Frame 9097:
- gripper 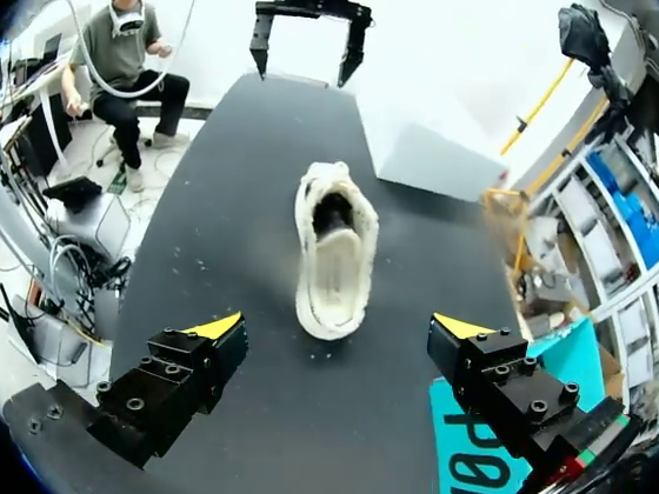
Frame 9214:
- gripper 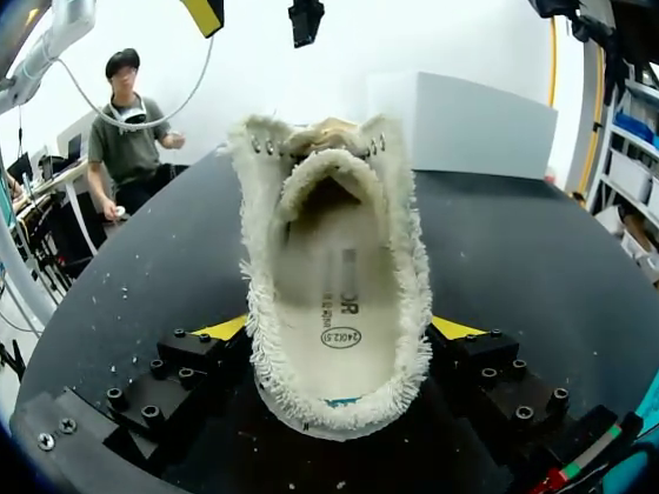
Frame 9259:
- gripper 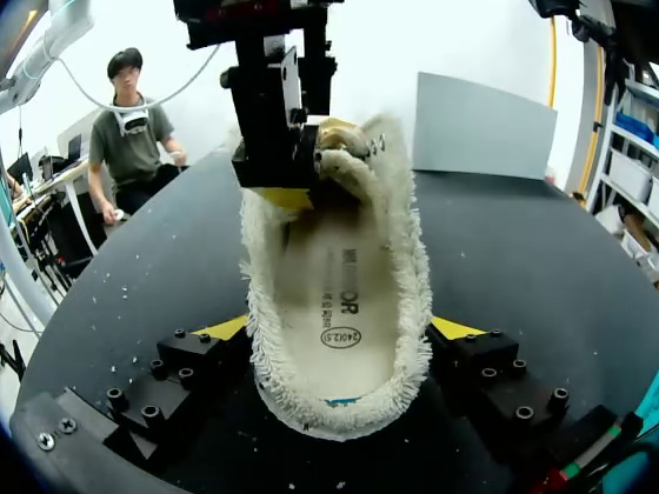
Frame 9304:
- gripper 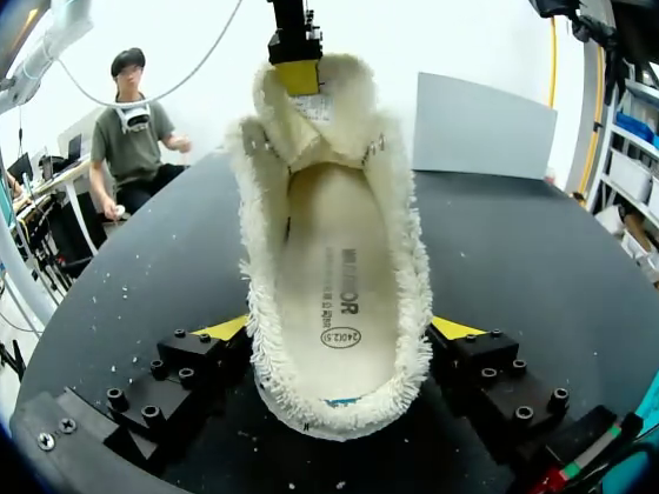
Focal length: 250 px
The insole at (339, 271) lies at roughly 125 millimetres from the camera.
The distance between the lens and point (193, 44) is 988 millimetres.
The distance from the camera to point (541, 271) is 150 millimetres.
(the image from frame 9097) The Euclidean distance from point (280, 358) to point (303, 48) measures 1599 millimetres.
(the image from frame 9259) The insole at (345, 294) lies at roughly 117 millimetres from the camera.
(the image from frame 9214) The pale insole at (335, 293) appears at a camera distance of 119 millimetres.
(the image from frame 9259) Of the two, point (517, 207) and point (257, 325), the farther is point (517, 207).
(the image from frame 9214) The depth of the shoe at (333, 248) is 135 millimetres.
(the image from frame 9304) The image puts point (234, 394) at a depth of 99 millimetres.
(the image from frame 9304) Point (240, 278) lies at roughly 164 millimetres from the camera.
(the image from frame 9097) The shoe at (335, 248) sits 299 millimetres from the camera.
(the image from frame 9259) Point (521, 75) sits 1049 millimetres from the camera.
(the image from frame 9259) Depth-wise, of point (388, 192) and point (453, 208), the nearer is point (388, 192).
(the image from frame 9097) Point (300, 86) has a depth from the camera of 632 millimetres.
